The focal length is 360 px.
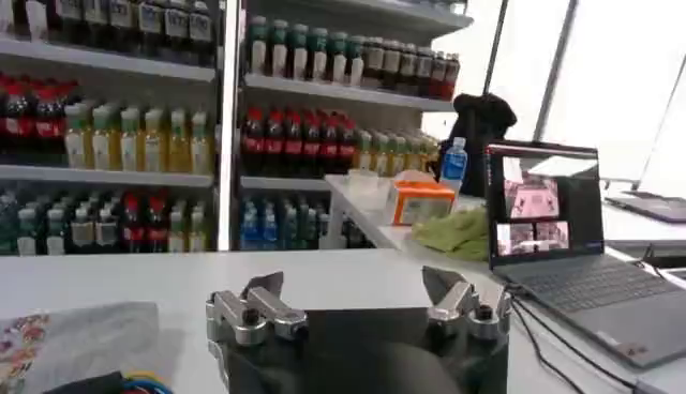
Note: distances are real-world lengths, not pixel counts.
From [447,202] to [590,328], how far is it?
1.332 feet

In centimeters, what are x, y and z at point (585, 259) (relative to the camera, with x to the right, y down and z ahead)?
(50.4, 11.9, 74.4)

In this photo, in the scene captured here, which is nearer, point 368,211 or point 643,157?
point 368,211

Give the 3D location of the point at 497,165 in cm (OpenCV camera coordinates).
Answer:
(28.7, -7.2, 67.5)

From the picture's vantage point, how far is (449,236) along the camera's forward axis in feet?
2.33

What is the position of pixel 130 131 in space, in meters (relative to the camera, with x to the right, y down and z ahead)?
(-0.710, -0.236, 1.150)

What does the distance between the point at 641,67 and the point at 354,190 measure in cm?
262.8

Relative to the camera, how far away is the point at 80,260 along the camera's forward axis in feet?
1.64

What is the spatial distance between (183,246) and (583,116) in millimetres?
2638

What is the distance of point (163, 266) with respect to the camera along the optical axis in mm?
516

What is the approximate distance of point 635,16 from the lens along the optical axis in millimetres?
2321

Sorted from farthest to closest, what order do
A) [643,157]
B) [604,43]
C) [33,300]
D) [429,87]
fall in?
1. [643,157]
2. [604,43]
3. [429,87]
4. [33,300]

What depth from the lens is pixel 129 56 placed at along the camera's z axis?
110.9 centimetres

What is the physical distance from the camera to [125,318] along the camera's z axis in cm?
38.7

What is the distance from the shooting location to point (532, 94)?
2295 millimetres

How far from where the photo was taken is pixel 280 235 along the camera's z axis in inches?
55.00

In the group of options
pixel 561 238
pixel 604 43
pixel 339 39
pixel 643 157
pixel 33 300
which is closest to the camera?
pixel 33 300

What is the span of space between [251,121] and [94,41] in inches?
20.35

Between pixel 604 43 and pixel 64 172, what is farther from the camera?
pixel 604 43

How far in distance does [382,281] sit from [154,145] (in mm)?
976

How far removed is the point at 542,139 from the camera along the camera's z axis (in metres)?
2.40

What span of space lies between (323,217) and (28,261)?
3.325 ft

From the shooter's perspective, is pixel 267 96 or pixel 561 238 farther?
pixel 267 96
